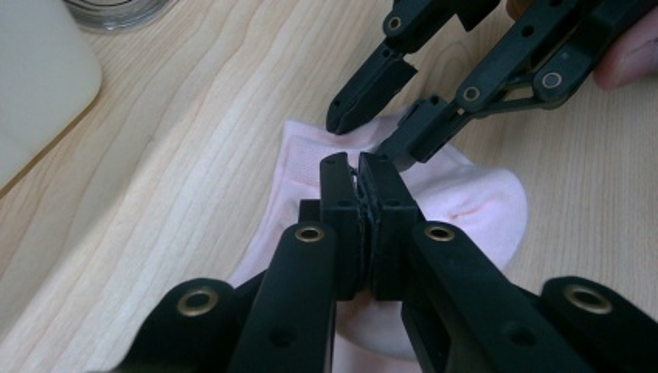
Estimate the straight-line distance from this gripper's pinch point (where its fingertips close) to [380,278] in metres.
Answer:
0.035

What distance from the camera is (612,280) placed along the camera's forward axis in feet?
0.455

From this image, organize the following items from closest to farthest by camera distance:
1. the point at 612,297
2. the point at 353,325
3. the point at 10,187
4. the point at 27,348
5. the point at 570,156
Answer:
the point at 612,297 < the point at 353,325 < the point at 27,348 < the point at 10,187 < the point at 570,156

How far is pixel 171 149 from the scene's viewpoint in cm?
15.2

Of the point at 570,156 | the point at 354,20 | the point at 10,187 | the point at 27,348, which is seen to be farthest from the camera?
the point at 354,20

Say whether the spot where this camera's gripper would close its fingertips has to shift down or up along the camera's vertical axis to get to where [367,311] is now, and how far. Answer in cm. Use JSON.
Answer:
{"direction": "down", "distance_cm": 3.2}

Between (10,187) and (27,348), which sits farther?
(10,187)

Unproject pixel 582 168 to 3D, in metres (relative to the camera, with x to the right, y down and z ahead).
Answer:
(0.123, -0.009, 0.162)

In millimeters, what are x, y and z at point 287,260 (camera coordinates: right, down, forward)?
(-8, 15, 68)

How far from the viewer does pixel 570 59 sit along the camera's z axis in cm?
9.9

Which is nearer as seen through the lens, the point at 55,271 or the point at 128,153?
the point at 55,271

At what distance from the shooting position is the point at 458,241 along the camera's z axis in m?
0.072

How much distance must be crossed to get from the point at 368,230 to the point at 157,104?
0.130 meters

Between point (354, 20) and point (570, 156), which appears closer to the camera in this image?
point (570, 156)

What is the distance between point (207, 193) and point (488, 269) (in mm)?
116

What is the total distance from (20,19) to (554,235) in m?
0.220

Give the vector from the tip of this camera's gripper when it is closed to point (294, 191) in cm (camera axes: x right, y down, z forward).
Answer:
(-2.5, 0.0, 3.4)

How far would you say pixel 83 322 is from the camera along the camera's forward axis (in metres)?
0.120

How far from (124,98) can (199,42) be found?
0.163 feet

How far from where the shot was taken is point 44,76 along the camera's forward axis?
0.428ft

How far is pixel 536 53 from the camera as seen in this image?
10.6 centimetres

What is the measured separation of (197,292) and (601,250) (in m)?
0.164

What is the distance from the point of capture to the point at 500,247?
114mm

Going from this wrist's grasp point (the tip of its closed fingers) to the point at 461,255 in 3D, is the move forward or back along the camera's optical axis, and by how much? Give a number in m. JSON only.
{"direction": "back", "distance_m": 0.044}

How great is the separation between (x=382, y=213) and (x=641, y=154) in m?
0.170

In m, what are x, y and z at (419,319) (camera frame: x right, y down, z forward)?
(0.021, 0.030, 0.076)

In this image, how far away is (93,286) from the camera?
0.125 meters
